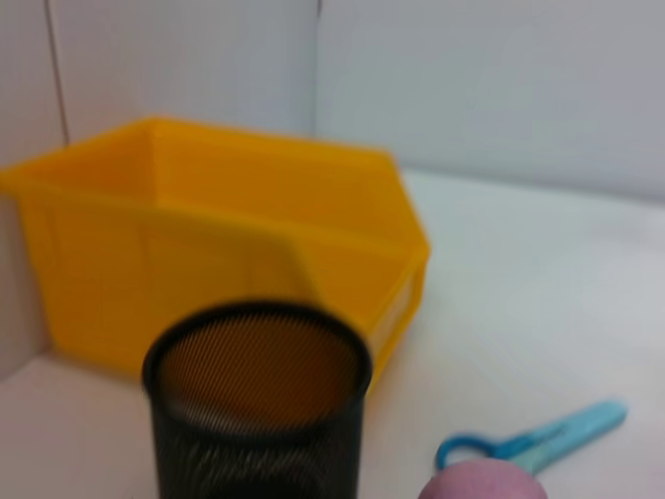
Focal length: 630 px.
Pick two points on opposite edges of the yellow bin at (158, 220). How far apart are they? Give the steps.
True span ~ 24.1 cm
Opposite edges: (29, 249), (427, 244)
Span in pixels = sqrt((427 - 29)**2 + (249 - 244)**2) = 398 px
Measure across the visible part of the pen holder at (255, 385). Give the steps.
True span ~ 7.1 cm
Opposite edges: (150, 400), (363, 400)
Span in pixels = 363 - 150 = 213 px
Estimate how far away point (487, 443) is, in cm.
33.5
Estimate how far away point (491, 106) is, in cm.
68.8
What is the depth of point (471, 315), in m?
0.457
